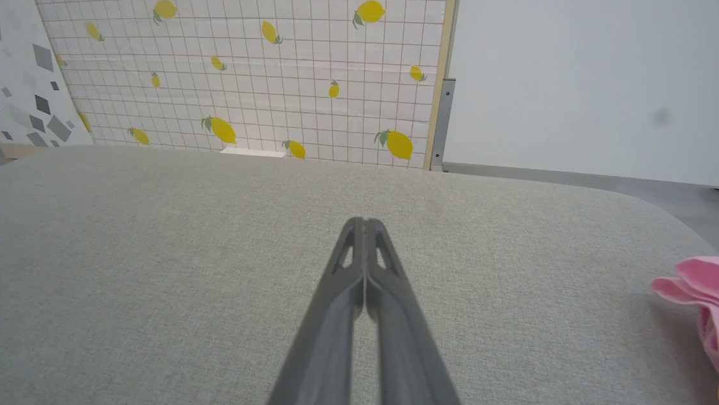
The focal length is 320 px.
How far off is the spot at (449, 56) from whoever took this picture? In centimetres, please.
I'd estimate 95.5 cm.

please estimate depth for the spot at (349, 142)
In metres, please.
It's 1.002 m away.

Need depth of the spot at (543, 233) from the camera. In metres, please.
The camera is 0.350 m from the spot at (543, 233).

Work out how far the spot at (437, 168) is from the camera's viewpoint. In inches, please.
Somewhere near 43.2 in.

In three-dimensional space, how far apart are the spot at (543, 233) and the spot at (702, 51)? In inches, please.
Looks like 40.2 in.

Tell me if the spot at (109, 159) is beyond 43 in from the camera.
no

